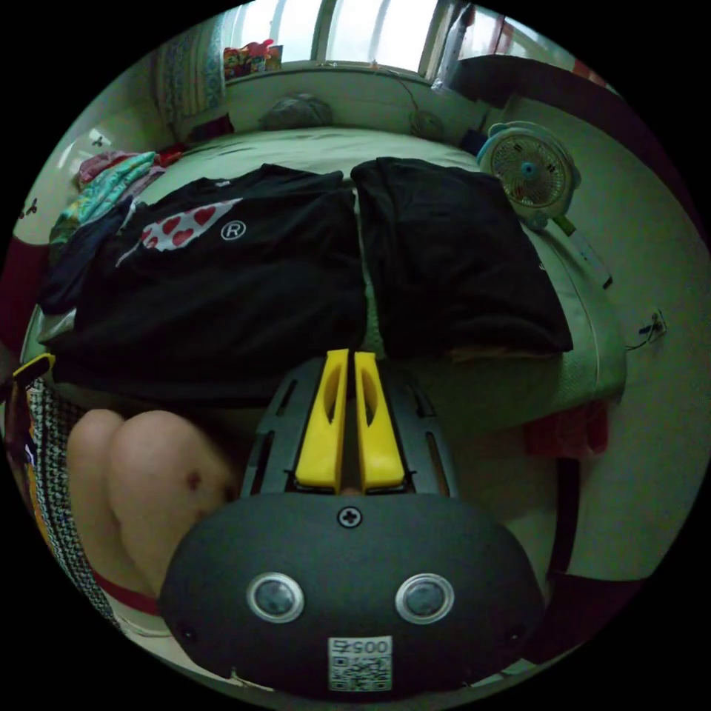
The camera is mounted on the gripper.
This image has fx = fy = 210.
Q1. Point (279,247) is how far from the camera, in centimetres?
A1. ~24.2 centimetres

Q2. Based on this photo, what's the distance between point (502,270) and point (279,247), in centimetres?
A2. ~27.3 centimetres

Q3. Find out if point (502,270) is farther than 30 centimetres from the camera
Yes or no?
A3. no

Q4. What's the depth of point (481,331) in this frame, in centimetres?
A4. ~16.1 centimetres

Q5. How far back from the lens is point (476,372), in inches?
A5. ~8.2 inches

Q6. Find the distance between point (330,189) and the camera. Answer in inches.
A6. ~11.1 inches

